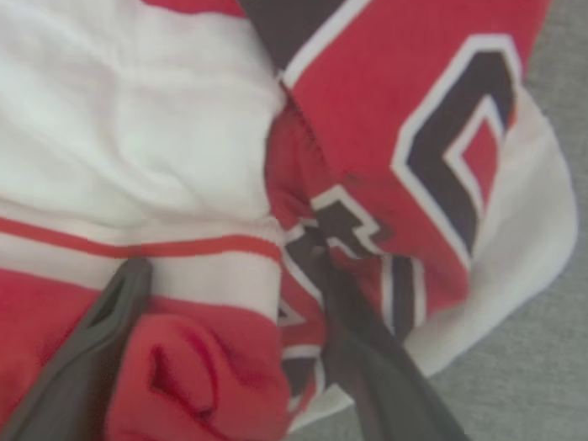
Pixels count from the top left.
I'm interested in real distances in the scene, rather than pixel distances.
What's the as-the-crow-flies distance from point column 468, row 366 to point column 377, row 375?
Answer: The segment joining point column 468, row 366 and point column 377, row 375 has a length of 3.7 cm.
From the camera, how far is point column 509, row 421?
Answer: From where the picture was taken, point column 509, row 421 is about 10.3 cm away.
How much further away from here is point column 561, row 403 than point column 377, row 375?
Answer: How much farther point column 561, row 403 is than point column 377, row 375 from the camera: 2.9 cm.
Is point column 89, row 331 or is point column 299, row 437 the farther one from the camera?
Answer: Of point column 89, row 331 and point column 299, row 437, the one farther from the camera is point column 299, row 437.
